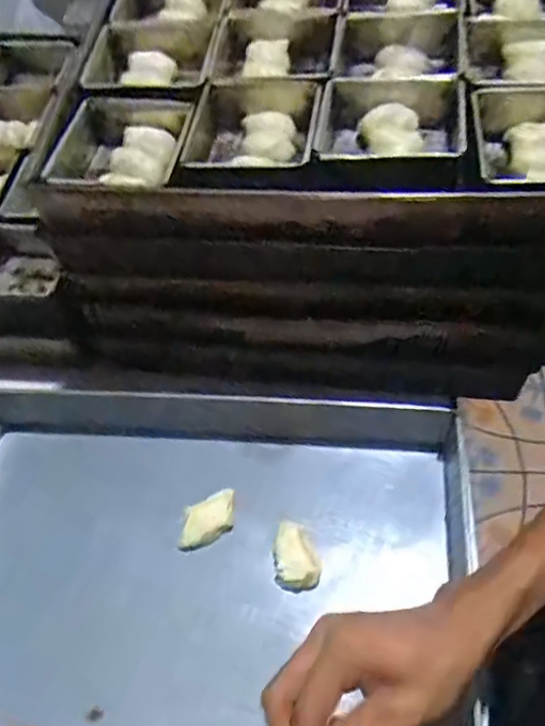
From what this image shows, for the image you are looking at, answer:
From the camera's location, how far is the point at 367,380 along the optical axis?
0.643m

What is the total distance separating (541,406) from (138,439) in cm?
133.7

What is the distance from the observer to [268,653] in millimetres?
494

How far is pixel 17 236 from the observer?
681mm

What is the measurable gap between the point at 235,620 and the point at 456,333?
1.063 ft

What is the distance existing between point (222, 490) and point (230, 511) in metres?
0.022

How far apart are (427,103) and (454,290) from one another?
6.20 inches

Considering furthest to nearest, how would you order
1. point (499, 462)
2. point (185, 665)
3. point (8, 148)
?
point (499, 462), point (8, 148), point (185, 665)

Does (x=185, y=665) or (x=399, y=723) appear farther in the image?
(x=185, y=665)

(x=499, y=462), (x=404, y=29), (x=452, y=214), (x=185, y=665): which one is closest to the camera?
(x=452, y=214)

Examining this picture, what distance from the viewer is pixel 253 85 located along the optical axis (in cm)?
54.4

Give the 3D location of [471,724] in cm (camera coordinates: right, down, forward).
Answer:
(14.9, 27.1, 43.6)

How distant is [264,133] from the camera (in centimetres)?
52.4

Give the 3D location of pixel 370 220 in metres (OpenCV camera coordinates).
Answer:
(0.073, -0.104, 0.467)

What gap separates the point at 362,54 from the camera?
612mm

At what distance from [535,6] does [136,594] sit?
65.5 cm

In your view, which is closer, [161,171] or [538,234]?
[538,234]

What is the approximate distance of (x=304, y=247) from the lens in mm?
508

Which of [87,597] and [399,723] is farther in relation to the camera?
[87,597]

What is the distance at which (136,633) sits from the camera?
51.1 cm

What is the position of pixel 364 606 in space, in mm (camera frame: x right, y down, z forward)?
(80, 212, 517)

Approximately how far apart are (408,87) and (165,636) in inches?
19.73

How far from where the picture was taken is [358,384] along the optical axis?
0.651 metres
